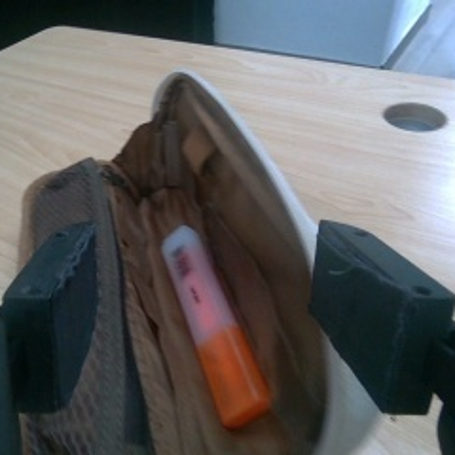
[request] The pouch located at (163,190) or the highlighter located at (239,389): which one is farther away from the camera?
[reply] The pouch.
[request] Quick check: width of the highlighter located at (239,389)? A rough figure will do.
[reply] ~2 centimeters.
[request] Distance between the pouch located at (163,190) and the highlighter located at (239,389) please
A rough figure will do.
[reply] ~16 centimeters.
